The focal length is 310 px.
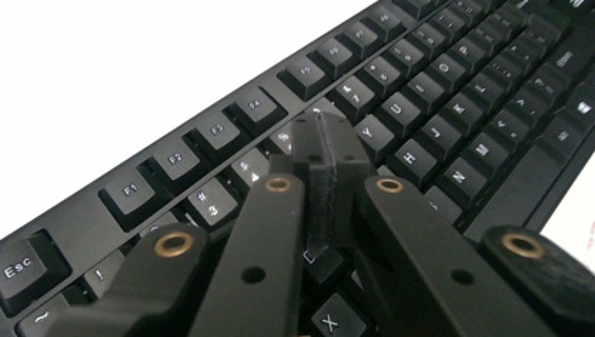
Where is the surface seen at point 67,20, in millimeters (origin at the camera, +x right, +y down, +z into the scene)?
(-125, -80, 166)

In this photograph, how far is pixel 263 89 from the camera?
0.441 feet

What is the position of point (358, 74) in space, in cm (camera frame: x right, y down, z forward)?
(2.8, -4.3, 14.3)

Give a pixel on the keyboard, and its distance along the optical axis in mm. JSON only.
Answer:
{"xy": [450, 89], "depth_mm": 144}

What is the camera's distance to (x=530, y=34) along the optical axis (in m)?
0.166

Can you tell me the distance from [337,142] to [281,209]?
0.032m

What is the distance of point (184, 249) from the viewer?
0.202 feet

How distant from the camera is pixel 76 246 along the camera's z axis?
10.0 centimetres

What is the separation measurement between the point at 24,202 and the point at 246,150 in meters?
0.091

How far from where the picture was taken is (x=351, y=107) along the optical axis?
5.20 inches

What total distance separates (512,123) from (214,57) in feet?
0.486

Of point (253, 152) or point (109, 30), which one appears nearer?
point (253, 152)

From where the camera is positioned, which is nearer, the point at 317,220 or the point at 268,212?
the point at 268,212

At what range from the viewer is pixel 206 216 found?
105 millimetres

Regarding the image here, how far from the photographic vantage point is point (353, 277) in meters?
0.103

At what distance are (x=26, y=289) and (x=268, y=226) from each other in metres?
0.083

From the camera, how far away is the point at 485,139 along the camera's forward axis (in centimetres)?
13.3
